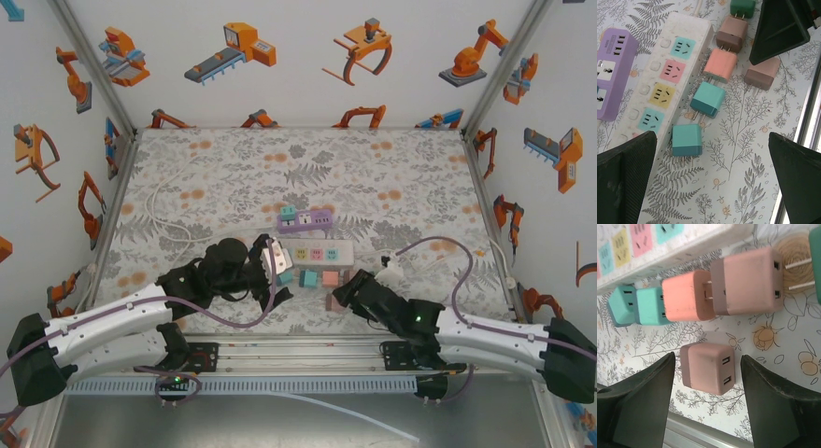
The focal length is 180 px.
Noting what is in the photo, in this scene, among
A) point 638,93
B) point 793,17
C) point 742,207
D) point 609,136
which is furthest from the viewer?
point 609,136

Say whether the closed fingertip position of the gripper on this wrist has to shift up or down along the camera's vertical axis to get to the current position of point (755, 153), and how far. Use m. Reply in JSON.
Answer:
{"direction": "down", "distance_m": 0.043}

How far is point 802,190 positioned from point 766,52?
18.6 centimetres

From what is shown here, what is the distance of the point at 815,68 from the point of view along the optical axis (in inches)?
11.33

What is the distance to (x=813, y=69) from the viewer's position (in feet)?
0.944

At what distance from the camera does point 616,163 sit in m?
0.089

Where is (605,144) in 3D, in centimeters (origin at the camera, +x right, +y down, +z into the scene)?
(-17.5, 5.5, 30.9)

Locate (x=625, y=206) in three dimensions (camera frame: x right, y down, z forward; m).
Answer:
(-0.045, 0.052, 0.098)

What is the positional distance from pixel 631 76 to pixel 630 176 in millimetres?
265

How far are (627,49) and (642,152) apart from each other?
0.253 m

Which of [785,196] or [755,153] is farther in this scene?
[755,153]

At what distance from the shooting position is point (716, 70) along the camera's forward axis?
11.03 inches

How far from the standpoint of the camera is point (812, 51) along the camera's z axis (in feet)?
0.963

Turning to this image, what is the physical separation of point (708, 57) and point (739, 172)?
0.641 feet

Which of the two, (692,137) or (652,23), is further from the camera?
(652,23)

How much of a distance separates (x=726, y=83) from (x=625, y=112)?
0.166 meters

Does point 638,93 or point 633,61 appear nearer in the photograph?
point 638,93

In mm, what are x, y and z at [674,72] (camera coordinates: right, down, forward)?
(-54, -62, 285)

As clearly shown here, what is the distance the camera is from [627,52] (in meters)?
0.314

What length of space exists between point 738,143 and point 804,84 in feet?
0.456

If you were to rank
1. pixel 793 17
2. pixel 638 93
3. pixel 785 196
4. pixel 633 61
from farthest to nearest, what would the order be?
pixel 633 61 → pixel 638 93 → pixel 793 17 → pixel 785 196

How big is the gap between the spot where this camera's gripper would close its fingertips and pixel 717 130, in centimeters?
14.0

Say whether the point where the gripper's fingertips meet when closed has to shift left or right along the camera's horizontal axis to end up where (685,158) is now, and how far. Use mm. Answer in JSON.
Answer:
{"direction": "left", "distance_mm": 39}

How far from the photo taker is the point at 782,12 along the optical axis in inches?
7.80

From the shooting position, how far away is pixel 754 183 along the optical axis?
0.871 ft

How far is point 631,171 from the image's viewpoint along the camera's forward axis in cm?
10.6

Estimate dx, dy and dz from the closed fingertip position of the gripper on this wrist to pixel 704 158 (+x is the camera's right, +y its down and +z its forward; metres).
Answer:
(-0.008, 0.053, 0.133)
